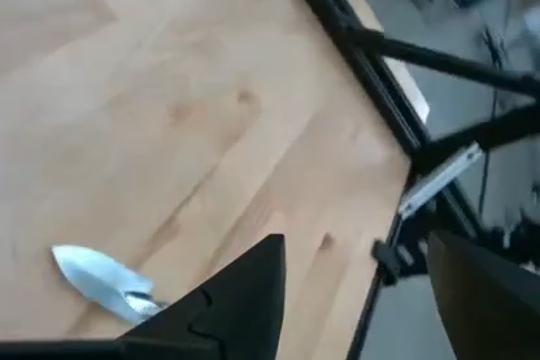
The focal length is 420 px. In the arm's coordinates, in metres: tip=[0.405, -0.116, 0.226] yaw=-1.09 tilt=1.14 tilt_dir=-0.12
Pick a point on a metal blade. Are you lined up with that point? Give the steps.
Metal blade: at (108, 283)
Going straight down, the gripper lands at: (27, 327)
Offset right in the picture: about 0.037 m
Offset up in the picture: about 0.030 m
Picture right, in the arm's axes = (cos(yaw), sin(yaw)) = (cos(-1.09), sin(-1.09)) = (0.462, -0.887)
Picture up, in the arm's axes = (-sin(yaw), cos(yaw)) = (0.887, 0.462)
Move = offset right * picture right + offset up * picture up = 0.037 * (0.462, -0.887) + 0.030 * (0.887, 0.462) = (0.044, -0.019) m
Target = tip + move = (0.405, -0.116) + (0.044, -0.019) = (0.449, -0.135) m
Length of the move = sqrt(0.044^2 + (-0.019)^2) = 0.048 m
Lined up (within 0.02 m)? 0.048 >= 0.02, so no
